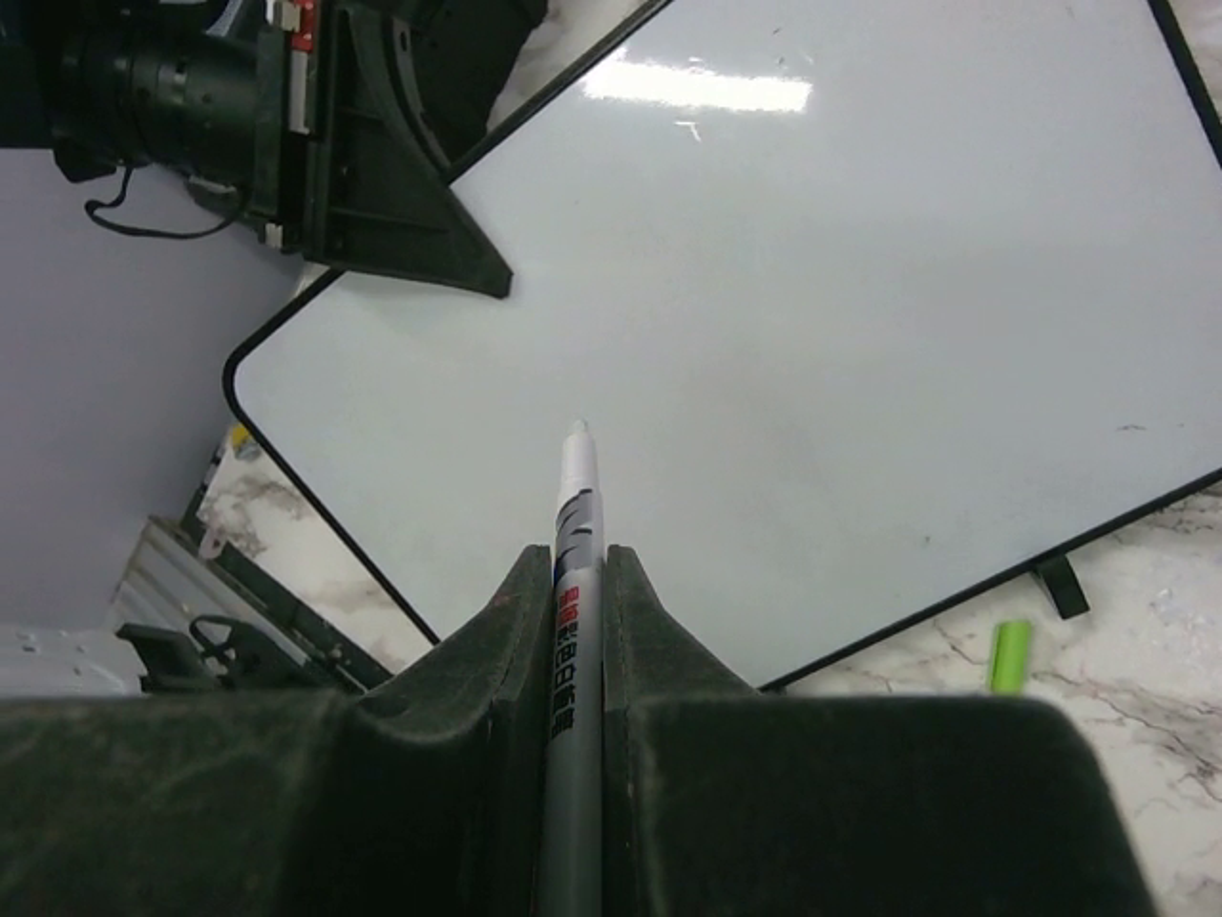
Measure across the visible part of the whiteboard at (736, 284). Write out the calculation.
Physical size: about 29.5 cm
Opposite edges: (619, 45), (902, 623)
Size in the image = sqrt((902 - 619)^2 + (623 - 45)^2) = 644 px
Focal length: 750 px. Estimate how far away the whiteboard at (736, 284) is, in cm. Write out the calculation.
Distance = focal length * physical size / size in the image = 750 * 29.5 / 644 = 34.4 cm
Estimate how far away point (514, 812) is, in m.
0.054
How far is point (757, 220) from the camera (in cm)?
31.3
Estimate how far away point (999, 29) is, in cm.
28.0
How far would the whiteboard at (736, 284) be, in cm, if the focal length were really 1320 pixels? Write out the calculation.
Distance = focal length * physical size / size in the image = 1320 * 29.5 / 644 = 60.5 cm
